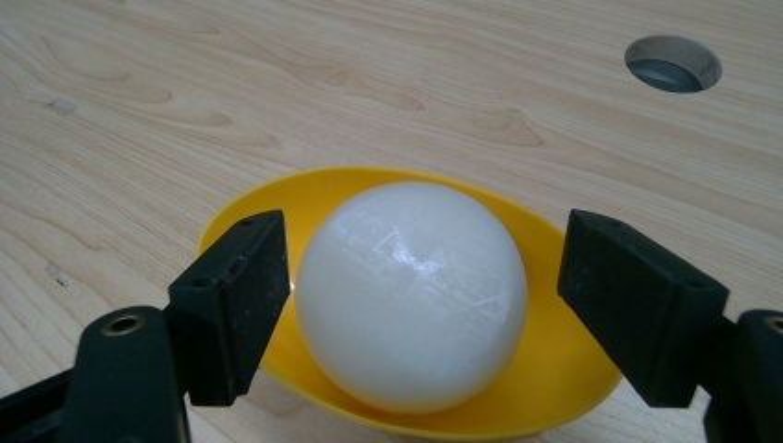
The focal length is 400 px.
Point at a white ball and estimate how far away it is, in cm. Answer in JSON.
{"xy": [412, 283], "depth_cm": 10.5}
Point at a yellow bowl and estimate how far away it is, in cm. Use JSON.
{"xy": [558, 379], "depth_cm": 10.0}
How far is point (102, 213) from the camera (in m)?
0.207
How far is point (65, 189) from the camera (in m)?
0.218
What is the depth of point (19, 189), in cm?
22.1
